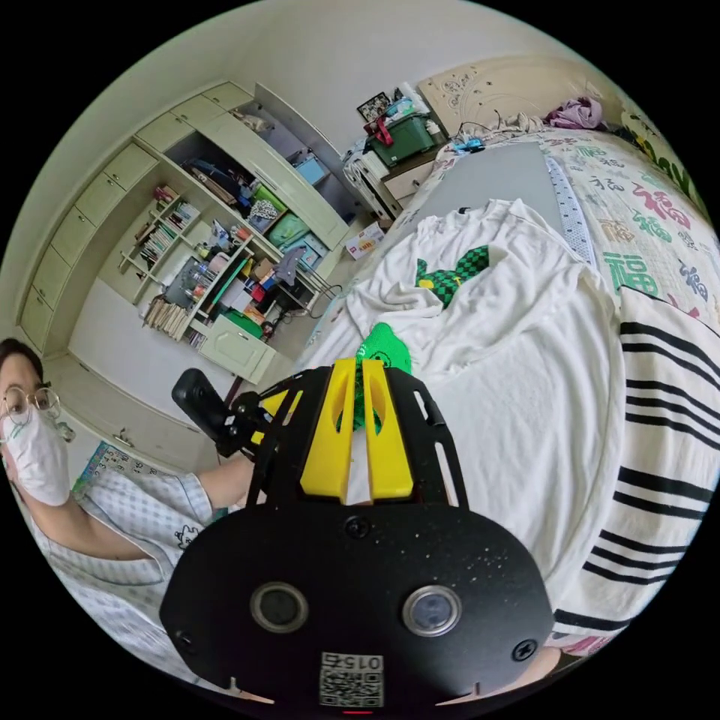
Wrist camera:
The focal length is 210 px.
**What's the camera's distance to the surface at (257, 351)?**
2.27 meters

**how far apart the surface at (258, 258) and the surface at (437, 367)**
2.63 meters

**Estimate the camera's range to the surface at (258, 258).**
2.20 meters

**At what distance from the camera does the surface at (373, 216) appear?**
2.69 meters

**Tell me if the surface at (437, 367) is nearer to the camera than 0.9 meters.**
yes

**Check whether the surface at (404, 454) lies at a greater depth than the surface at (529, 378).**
no

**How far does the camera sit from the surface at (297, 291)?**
2.24 meters

